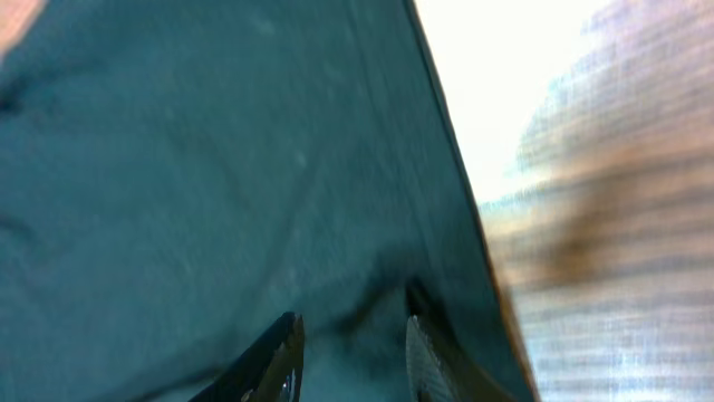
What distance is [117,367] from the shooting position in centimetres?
21.9

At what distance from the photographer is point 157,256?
7.25 inches

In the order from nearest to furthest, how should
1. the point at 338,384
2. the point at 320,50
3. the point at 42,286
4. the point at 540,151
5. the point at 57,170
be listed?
the point at 540,151 → the point at 320,50 → the point at 338,384 → the point at 57,170 → the point at 42,286

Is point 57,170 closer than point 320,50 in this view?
No

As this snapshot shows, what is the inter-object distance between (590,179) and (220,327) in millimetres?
162

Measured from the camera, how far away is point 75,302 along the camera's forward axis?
22.8 centimetres

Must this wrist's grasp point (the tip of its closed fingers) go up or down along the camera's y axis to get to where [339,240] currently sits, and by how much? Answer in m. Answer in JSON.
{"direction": "up", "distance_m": 0.020}

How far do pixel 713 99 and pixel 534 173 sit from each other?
0.041m

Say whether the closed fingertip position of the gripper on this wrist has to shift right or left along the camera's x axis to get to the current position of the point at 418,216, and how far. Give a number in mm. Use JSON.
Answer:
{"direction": "right", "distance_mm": 22}

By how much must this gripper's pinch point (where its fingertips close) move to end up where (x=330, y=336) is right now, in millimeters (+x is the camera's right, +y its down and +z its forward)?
(-9, 20, 49)

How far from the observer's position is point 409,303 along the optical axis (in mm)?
126

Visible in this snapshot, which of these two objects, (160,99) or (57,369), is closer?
(160,99)

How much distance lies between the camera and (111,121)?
184 mm

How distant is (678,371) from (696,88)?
0.073m

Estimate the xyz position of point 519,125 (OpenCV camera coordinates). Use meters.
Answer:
(0.047, -0.021, 0.103)

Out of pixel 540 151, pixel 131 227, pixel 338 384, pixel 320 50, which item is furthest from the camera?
pixel 131 227

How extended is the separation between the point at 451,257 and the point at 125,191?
168 mm

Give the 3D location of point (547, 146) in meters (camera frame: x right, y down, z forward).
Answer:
(0.054, -0.015, 0.101)

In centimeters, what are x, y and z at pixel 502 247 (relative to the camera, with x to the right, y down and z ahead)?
(4.5, 1.5, 11.0)

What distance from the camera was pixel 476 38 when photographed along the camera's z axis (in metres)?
0.104

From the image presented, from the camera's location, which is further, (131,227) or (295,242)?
(131,227)

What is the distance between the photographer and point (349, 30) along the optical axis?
12.0 centimetres

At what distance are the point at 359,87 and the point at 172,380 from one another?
0.606 feet

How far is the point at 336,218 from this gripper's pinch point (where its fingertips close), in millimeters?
49

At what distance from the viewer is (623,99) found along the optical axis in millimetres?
92

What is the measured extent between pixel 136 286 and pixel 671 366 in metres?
0.227

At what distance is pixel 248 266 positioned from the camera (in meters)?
0.157
